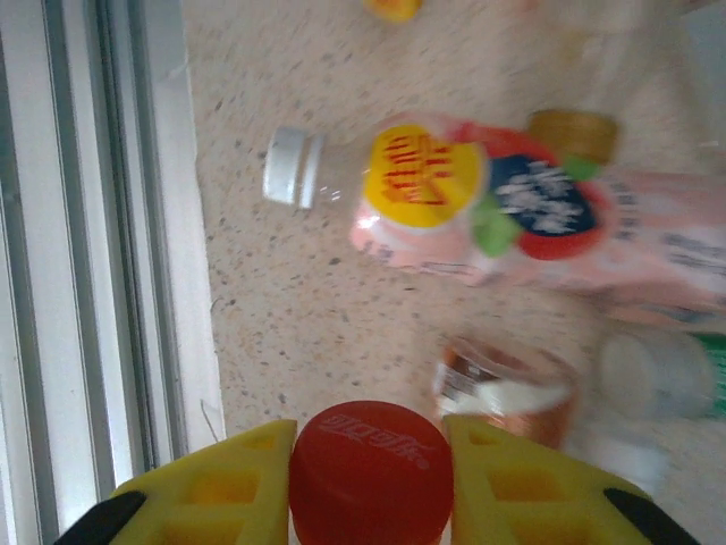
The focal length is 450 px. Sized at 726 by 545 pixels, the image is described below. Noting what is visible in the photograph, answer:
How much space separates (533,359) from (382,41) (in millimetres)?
166

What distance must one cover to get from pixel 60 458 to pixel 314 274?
6.00 inches

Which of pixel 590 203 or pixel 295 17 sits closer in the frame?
pixel 590 203

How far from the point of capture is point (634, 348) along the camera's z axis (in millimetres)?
196

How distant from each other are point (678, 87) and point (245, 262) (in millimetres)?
238

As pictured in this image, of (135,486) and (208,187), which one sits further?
(208,187)

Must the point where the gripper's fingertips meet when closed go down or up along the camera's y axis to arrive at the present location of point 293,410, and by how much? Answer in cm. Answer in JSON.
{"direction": "down", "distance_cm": 3.1}

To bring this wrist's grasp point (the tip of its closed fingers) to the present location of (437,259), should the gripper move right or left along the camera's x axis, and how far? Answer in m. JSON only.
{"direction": "right", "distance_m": 0.025}

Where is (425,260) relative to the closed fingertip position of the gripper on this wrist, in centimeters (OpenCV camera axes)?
(2.1, -4.1, 7.3)

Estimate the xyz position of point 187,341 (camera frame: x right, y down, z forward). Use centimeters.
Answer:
(-9.2, 3.3, 22.9)

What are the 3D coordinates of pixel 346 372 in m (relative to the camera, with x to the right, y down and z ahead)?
(-0.009, 0.048, 0.221)

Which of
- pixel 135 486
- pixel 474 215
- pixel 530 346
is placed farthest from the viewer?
pixel 530 346

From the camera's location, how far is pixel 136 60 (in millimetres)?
217

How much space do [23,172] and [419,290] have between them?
7.80 inches

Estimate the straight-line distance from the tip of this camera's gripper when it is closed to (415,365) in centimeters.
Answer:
13.2

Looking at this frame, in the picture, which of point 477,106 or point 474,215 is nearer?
point 474,215

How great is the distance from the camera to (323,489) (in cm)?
7.3

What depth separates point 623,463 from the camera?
185mm

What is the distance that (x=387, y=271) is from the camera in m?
0.221

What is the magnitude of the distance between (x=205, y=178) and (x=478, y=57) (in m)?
0.147

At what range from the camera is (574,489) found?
0.062m

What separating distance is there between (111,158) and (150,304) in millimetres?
74

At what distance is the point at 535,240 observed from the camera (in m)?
0.161

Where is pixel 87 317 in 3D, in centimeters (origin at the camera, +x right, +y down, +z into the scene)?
(-13.3, 1.9, 21.2)

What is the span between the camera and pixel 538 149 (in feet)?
0.542

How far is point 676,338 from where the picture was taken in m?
0.196

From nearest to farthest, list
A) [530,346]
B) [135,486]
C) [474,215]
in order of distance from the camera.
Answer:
[135,486] < [474,215] < [530,346]
